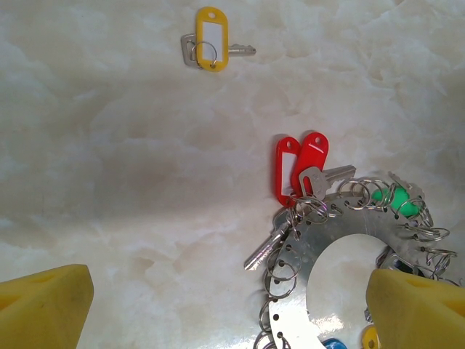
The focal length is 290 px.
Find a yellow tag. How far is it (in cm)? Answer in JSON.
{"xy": [212, 21], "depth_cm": 19.8}
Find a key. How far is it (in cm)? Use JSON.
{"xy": [322, 179], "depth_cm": 20.6}
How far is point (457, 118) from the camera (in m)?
0.252
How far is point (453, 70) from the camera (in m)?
0.257
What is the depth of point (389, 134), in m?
0.230
